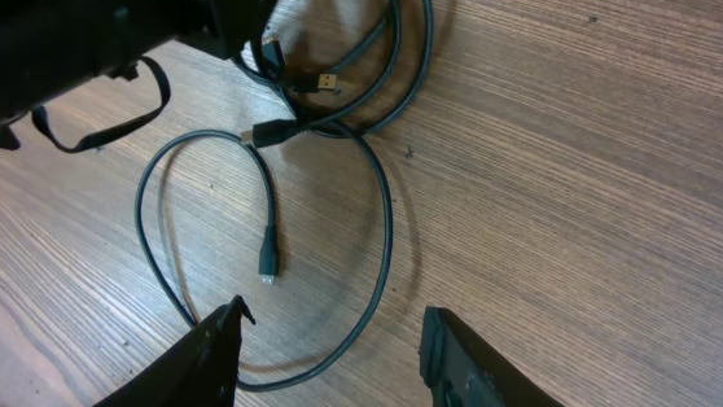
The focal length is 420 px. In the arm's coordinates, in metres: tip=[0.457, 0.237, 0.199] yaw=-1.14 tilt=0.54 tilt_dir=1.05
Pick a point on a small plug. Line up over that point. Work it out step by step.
Small plug: at (268, 258)
Where the gripper would land: (436, 226)
Error right in the image ≈ -0.130 m
Error up in the image ≈ -0.032 m
Image right, in the arm's axes = (cos(yaw), sin(yaw)) = (cos(-1.14), sin(-1.14)) = (0.418, -0.909)
Image up, in the arm's axes = (-sin(yaw), cos(yaw)) = (0.909, 0.418)
Move = error right · image right + error up · image up = -0.130 · (0.418, -0.909) + (-0.032) · (0.909, 0.418) = (-0.083, 0.105) m
Target = tip + move = (0.457, 0.237) + (-0.083, 0.105) = (0.374, 0.342) m
Length of the move = √((-0.083)² + 0.105²) = 0.134 m
Lined up before the move (within 0.02 m)? 0.134 ≥ 0.02, so no
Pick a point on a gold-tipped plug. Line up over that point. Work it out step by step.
Gold-tipped plug: at (331, 79)
Where the gripper would land: (436, 226)
Error right in the image ≈ -0.079 m
Error up in the image ≈ 0.106 m
Image right, in the arm's axes = (cos(yaw), sin(yaw)) = (cos(-1.14), sin(-1.14)) = (0.418, -0.909)
Image up, in the arm's axes = (-sin(yaw), cos(yaw)) = (0.909, 0.418)
Move = error right · image right + error up · image up = -0.079 · (0.418, -0.909) + 0.106 · (0.909, 0.418) = (0.063, 0.116) m
Target = tip + move = (0.457, 0.237) + (0.063, 0.116) = (0.520, 0.353) m
Length of the move = √(0.063² + 0.116²) = 0.132 m
Lined up before the move (within 0.02 m)? 0.132 ≥ 0.02, so no
